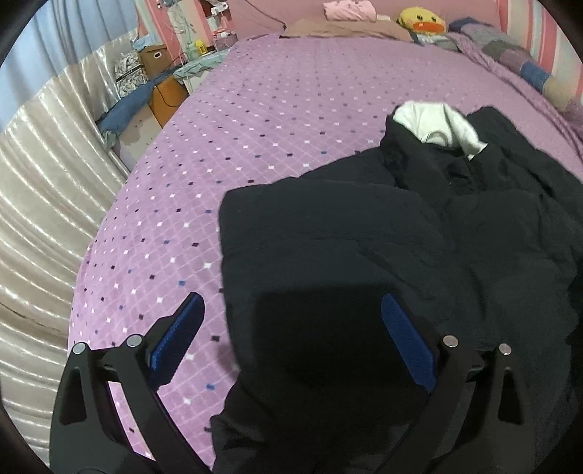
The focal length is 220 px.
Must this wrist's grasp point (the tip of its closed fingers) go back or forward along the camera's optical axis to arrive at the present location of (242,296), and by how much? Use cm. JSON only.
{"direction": "forward", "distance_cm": 2.5}

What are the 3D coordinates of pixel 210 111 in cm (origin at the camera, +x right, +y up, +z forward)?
(-18.7, 27.8, 43.8)

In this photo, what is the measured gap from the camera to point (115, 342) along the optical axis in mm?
188

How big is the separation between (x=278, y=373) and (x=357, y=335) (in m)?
0.060

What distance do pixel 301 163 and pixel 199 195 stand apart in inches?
5.68

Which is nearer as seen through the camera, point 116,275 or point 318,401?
point 318,401

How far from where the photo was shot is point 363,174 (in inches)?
9.13

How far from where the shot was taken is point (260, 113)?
0.384 meters

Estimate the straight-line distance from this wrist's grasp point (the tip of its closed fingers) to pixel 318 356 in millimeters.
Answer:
48

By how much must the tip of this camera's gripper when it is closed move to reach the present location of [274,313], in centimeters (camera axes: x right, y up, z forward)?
(-1.2, -1.9, 1.5)

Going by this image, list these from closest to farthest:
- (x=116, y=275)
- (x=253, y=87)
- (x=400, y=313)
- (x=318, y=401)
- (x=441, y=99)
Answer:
1. (x=400, y=313)
2. (x=318, y=401)
3. (x=116, y=275)
4. (x=441, y=99)
5. (x=253, y=87)

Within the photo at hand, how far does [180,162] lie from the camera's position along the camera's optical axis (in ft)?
1.129

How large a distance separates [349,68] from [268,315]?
0.621 metres

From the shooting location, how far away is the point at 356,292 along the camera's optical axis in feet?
0.462

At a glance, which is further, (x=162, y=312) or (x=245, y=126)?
(x=245, y=126)

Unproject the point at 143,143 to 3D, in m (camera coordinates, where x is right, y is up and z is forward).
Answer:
(-0.958, 0.580, 1.143)

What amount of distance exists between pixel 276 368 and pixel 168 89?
64.59 inches

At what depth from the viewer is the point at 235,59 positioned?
0.710m

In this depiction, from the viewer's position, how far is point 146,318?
0.202m

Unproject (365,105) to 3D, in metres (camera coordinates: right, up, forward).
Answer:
(0.137, 0.238, 0.356)

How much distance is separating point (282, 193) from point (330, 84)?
1.300ft

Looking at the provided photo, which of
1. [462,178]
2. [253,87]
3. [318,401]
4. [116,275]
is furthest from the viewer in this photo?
[253,87]

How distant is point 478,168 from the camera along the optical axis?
185mm

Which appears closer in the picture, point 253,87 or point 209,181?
point 209,181

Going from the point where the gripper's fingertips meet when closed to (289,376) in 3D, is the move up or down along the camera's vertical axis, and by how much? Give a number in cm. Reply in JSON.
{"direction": "down", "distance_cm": 6.2}

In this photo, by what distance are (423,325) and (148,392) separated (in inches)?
4.05

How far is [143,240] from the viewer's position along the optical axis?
26.5 cm
